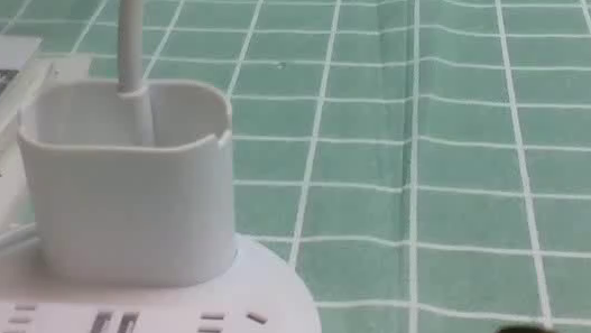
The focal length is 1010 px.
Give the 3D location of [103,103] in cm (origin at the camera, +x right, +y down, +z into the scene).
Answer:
(-6.5, -2.1, 34.3)

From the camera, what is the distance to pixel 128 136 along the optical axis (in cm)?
34.4

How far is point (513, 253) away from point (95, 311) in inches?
6.66

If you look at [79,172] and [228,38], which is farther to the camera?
[228,38]

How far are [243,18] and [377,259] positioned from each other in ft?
0.775

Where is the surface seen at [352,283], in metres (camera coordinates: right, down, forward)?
(0.022, 0.045, 0.394)

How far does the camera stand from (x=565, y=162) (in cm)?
46.2

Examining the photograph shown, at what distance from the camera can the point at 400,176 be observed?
455 mm

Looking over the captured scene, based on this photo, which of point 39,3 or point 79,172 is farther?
point 39,3

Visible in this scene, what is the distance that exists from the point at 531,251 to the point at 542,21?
0.711ft

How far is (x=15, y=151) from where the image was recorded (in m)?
0.460

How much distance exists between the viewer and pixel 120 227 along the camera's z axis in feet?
1.099

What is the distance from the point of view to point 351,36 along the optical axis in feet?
1.879

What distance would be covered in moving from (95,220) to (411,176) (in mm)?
169

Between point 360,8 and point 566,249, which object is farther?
point 360,8

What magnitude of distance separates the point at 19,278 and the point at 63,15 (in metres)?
0.289

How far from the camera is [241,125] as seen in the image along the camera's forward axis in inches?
19.50

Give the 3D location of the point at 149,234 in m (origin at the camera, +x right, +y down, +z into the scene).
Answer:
(-0.048, 0.023, 0.336)

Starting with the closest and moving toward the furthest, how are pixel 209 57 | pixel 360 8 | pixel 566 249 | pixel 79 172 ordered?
pixel 79 172 → pixel 566 249 → pixel 209 57 → pixel 360 8

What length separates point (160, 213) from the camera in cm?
33.1

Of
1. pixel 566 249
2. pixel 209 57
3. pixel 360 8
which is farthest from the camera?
pixel 360 8

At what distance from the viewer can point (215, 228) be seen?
1.121 ft
